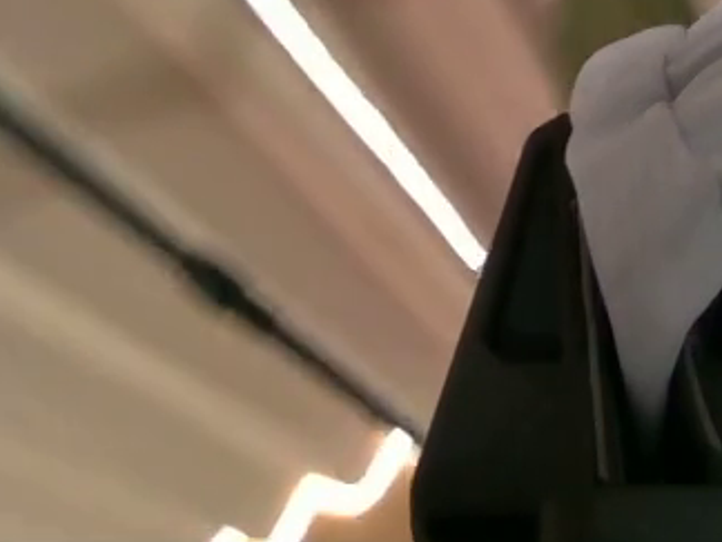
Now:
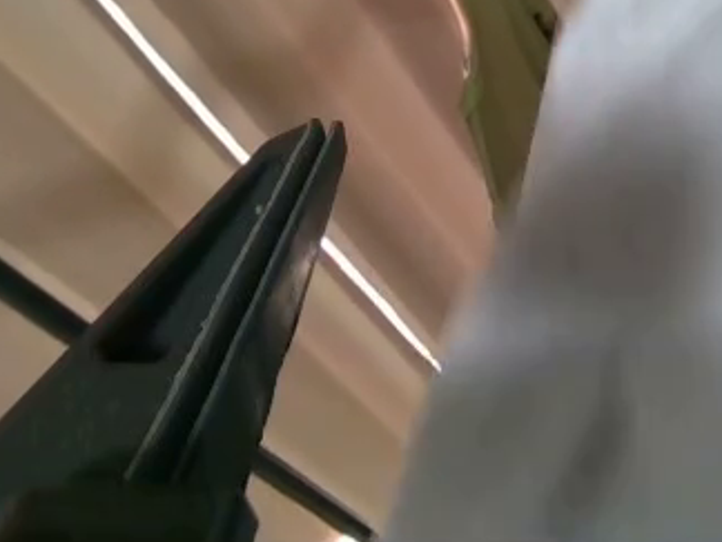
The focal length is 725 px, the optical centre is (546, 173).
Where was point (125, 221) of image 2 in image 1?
[193, 110]
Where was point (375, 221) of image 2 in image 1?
[439, 130]
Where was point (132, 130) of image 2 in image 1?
[202, 17]
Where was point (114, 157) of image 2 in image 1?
[184, 43]
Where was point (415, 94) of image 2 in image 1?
[490, 2]
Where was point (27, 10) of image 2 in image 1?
out of view
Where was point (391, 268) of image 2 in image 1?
[451, 179]
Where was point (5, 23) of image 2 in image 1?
out of view
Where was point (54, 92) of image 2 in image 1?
out of view
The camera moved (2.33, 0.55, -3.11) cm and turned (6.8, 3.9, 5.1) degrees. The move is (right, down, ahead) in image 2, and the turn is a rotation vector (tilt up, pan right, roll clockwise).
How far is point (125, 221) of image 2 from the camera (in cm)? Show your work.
Match in image 1: (193, 110)
Lens distortion: small
Corrected for the turn = (193, 110) rotated by (-6.8, -3.9, -5.1) degrees = (130, 230)
Disparity in y = 230 - 221 = 9 px, too small to triangulate
Depth: about 75.9 cm
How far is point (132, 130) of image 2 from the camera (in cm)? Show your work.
Match in image 1: (202, 17)
Lens distortion: small
Corrected for the turn = (202, 17) rotated by (-6.8, -3.9, -5.1) degrees = (137, 135)
Disparity in x = 137 - 132 = 5 px, too small to triangulate
Depth: about 70.7 cm
